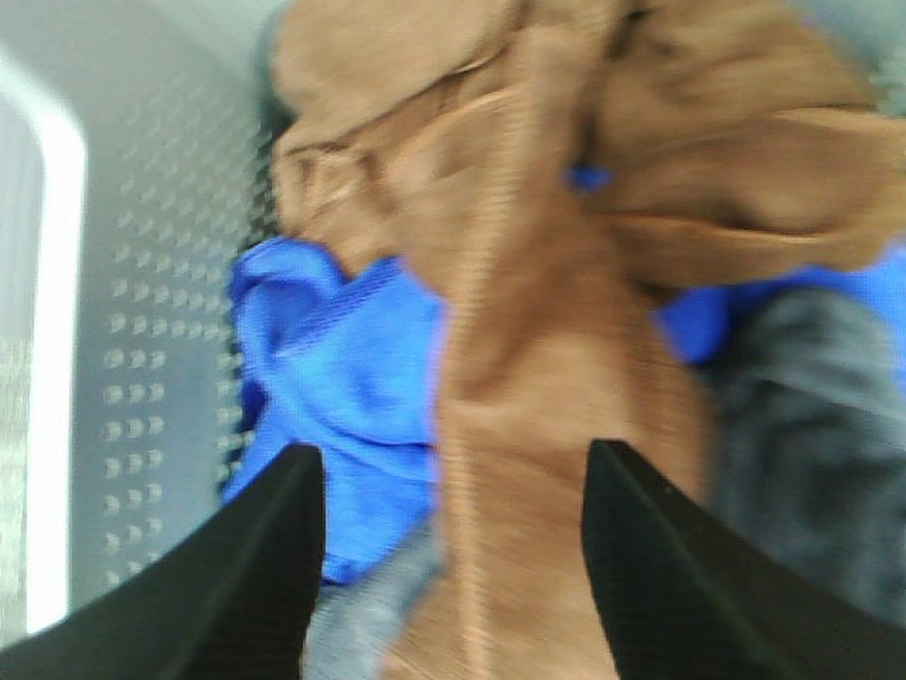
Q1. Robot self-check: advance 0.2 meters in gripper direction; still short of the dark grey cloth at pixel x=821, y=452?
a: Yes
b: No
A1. b

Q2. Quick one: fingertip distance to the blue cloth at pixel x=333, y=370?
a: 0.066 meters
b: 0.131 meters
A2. b

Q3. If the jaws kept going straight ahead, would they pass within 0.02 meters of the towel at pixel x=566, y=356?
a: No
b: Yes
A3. a

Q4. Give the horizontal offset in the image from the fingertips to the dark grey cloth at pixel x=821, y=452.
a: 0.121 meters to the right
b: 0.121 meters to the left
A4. a

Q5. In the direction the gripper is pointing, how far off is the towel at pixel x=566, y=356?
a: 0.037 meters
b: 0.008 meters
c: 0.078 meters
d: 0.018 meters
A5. c

